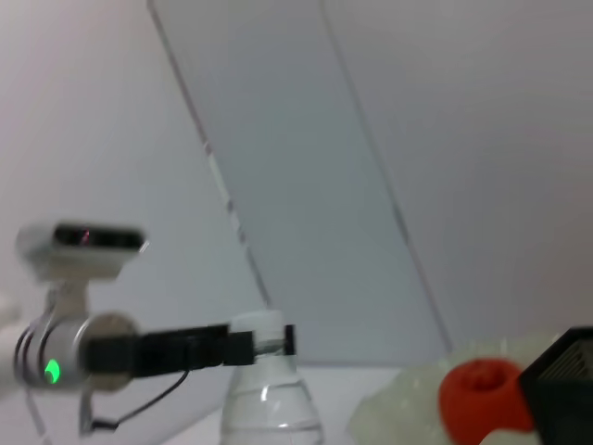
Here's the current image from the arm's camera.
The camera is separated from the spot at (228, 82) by 35.1 inches.
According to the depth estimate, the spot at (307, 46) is 28.4 inches from the camera.
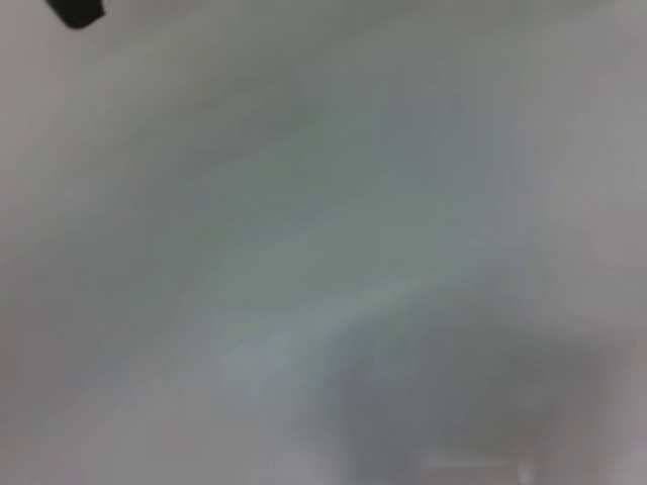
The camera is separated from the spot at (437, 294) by 7.9 inches.
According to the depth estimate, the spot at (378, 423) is 7.8 inches from the camera.
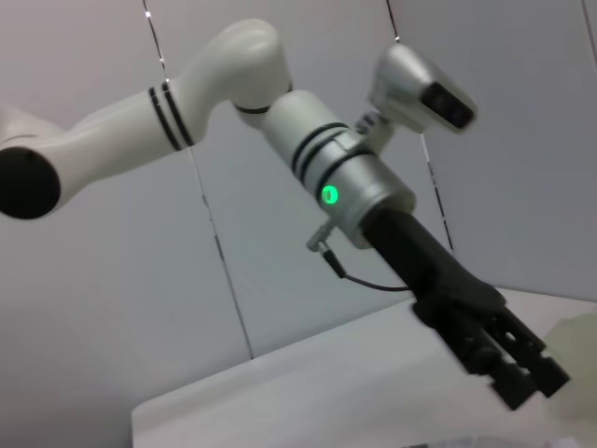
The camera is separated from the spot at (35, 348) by 33.2 inches.
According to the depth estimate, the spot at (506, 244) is 35.2 inches from the camera.
